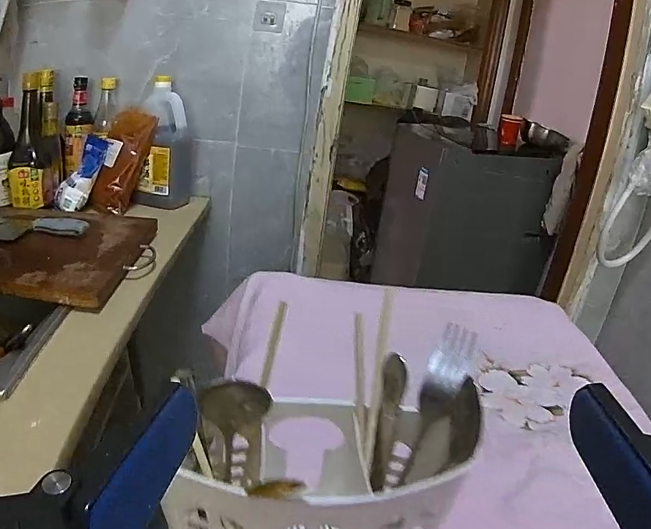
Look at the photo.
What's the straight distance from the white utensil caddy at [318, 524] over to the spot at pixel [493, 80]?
They're about 218.1 centimeters apart.
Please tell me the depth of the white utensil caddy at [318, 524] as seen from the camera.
20.5 centimeters.
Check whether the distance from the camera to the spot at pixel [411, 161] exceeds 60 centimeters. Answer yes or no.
Yes
